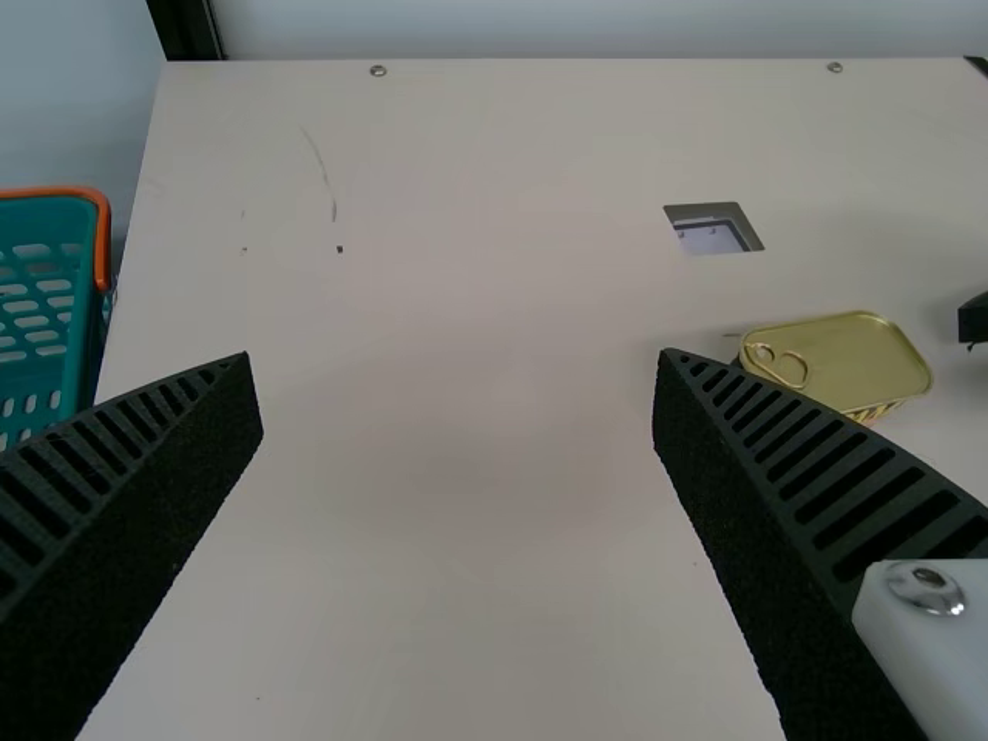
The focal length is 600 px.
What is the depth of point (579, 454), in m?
0.320
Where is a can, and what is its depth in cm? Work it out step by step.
Position in the image: (843, 362)
Endpoints: (774, 325), (923, 394)
Apparent size = √((923 - 774)² + (394 - 325)²) = 164 px
True size ≈ 7.9 cm
Depth = focal length × true size / apparent size = 600 × 7.9 / 164 = 28.9 cm
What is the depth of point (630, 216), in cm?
43.0
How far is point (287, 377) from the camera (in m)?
0.328
